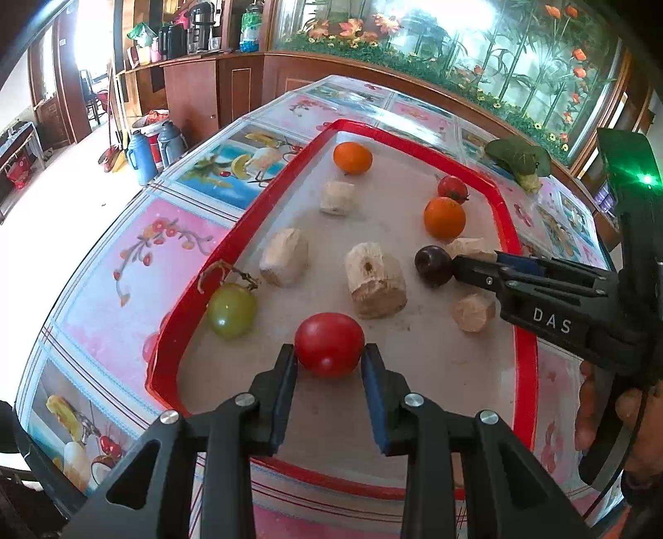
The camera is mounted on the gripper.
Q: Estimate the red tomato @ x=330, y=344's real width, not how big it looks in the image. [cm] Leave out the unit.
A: 3.1
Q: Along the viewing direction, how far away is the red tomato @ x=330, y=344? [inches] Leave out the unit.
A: 4.2
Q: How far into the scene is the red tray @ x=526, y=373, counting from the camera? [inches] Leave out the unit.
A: 4.7
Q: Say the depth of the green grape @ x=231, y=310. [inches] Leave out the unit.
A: 4.5
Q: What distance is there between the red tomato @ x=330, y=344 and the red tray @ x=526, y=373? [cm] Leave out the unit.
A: 13.2
